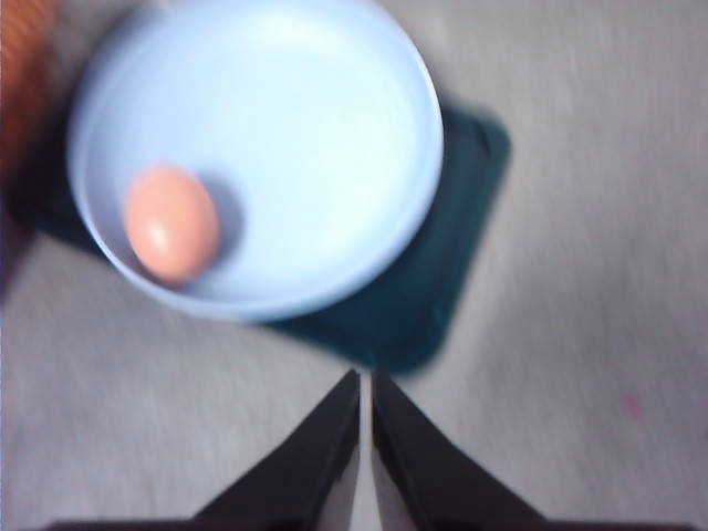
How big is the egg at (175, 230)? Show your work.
Physical size ≈ 6.2 cm
Edges: (145, 169), (197, 274)
Size in pixels = √((197 − 145)² + (274 − 169)²) = 117 px
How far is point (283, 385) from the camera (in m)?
0.26
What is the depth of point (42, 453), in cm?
24.8
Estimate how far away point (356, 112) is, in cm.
30.0
